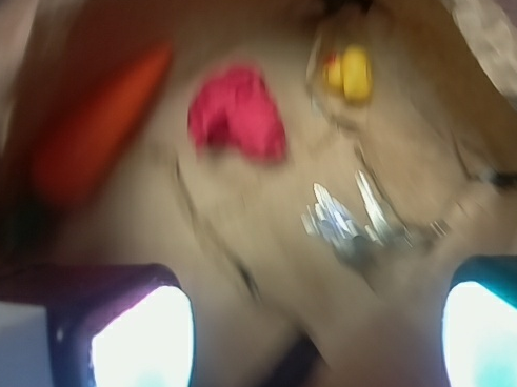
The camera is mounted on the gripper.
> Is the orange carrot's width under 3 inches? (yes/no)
yes
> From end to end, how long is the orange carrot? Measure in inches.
I'd guess 4.0 inches.
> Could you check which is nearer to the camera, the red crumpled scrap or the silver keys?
The red crumpled scrap is closest.
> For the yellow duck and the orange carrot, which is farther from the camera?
The farther one is the yellow duck.
